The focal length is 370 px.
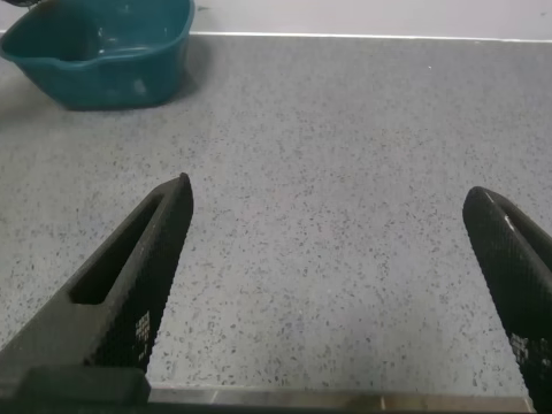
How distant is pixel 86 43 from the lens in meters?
0.56

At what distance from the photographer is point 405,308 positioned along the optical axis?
28.0 centimetres

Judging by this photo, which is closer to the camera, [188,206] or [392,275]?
[188,206]

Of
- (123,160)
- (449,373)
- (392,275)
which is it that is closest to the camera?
(449,373)

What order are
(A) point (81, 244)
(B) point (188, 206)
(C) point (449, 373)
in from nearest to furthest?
(B) point (188, 206)
(C) point (449, 373)
(A) point (81, 244)

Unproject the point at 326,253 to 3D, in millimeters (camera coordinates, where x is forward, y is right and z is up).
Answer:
(320, 44, -40)

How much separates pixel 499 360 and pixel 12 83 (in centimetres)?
66.6

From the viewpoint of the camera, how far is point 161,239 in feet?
0.32

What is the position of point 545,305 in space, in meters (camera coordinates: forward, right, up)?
(0.077, 0.059, -0.021)

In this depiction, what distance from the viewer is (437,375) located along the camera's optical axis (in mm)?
245

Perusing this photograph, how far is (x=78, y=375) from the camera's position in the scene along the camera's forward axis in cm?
6.0

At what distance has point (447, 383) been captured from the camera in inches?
9.50

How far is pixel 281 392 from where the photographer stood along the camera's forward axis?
9.64 inches

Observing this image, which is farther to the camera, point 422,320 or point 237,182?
point 237,182

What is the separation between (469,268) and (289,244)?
153 millimetres

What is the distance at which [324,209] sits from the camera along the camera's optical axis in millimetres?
353

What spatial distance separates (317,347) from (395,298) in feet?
0.24

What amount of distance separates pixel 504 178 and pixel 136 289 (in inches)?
15.49

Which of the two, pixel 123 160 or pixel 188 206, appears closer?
pixel 188 206

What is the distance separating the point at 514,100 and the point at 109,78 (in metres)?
0.50

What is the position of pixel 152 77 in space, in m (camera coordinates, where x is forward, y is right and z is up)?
(0.447, -0.144, 0.152)

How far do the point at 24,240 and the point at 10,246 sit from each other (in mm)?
11

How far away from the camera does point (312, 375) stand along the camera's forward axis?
0.25 meters
